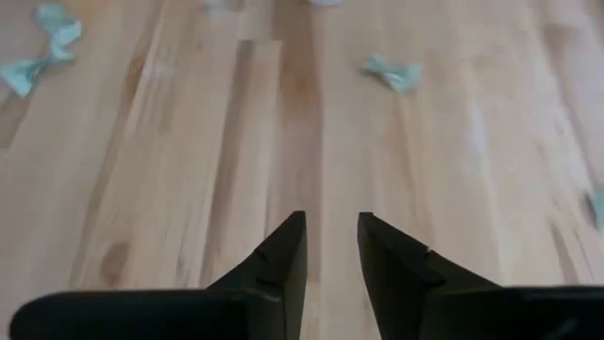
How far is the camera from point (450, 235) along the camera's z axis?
238 mm

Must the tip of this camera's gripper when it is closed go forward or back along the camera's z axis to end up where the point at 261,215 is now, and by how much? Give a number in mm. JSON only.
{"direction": "forward", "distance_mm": 134}

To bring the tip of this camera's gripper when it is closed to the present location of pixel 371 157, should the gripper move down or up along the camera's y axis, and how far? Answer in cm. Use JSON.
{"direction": "up", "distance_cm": 3.0}

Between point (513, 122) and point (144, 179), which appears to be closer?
point (144, 179)

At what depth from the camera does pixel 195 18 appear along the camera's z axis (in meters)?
0.323

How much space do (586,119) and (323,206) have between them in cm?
25.7

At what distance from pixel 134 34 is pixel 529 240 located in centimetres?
41.0

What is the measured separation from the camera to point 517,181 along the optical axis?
25.5 centimetres

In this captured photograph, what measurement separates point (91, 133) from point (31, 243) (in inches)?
3.86

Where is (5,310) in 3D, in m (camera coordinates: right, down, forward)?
(-0.212, 0.098, 0.215)

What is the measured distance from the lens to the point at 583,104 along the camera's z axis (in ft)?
0.934

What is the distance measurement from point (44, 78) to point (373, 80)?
12.43 inches

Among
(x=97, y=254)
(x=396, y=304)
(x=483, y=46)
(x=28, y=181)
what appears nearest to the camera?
(x=396, y=304)

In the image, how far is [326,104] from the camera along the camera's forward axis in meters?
0.283

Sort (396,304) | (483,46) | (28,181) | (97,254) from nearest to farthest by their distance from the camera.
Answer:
(396,304)
(97,254)
(28,181)
(483,46)

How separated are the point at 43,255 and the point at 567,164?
0.431 m

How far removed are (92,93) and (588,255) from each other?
443mm

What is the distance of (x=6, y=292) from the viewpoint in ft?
0.722

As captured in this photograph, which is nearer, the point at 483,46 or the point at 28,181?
the point at 28,181

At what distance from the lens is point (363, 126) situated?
27.5 centimetres

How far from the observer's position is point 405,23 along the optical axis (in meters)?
0.323

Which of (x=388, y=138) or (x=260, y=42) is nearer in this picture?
(x=388, y=138)

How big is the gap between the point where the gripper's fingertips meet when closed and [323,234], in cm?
13.2

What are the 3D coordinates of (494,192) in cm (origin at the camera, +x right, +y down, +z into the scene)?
(15.5, 1.7, 25.2)

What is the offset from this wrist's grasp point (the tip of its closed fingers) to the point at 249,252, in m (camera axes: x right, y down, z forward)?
(-0.053, 0.043, 0.123)

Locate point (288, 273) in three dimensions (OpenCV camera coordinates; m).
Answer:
(-0.004, 0.022, 0.064)

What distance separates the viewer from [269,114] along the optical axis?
0.279m
